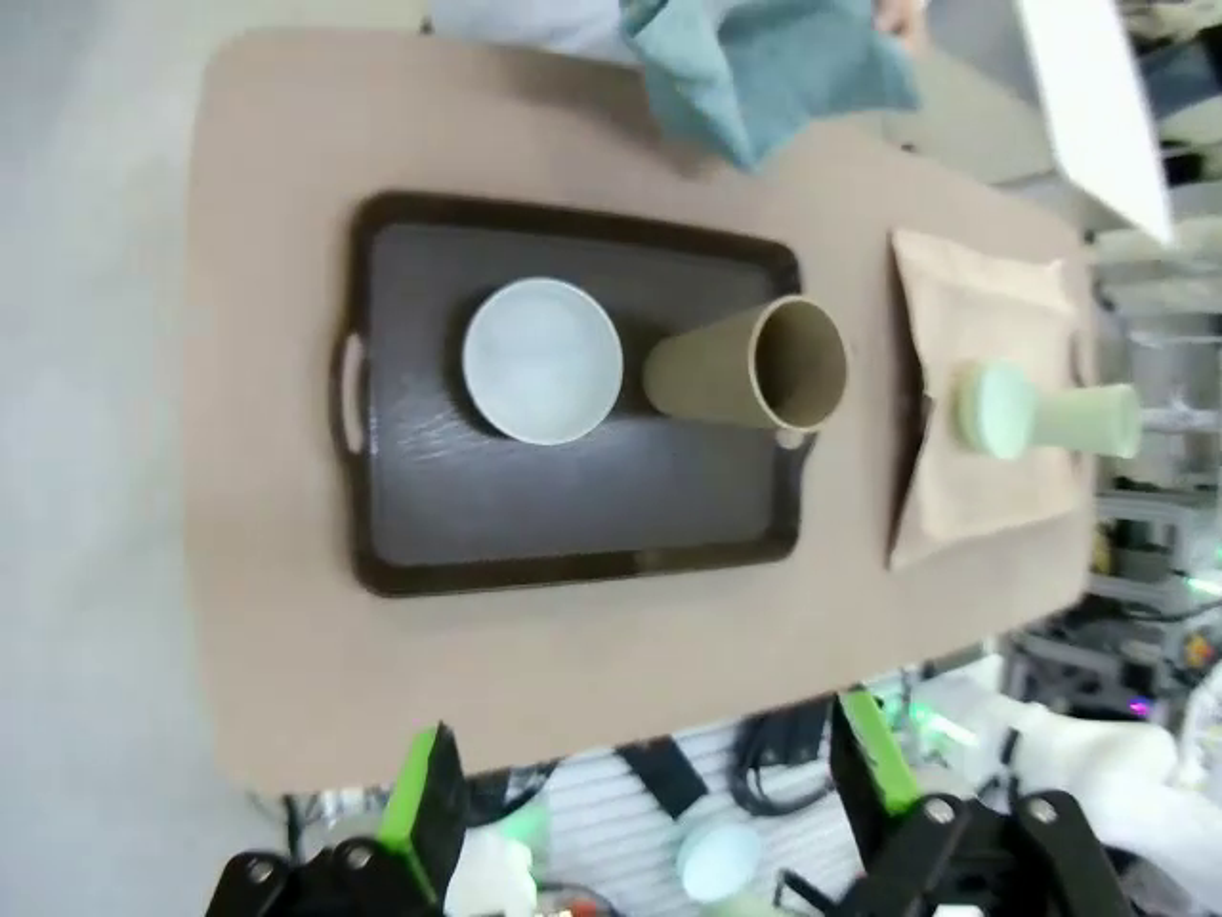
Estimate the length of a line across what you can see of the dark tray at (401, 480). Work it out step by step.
Actual size ≈ 30.8 cm
Opposite edges: (571, 211), (571, 581)
Apparent size = 581 − 211 = 370 px
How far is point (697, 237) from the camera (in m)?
0.62
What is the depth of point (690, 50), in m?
0.41
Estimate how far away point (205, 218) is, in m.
0.40
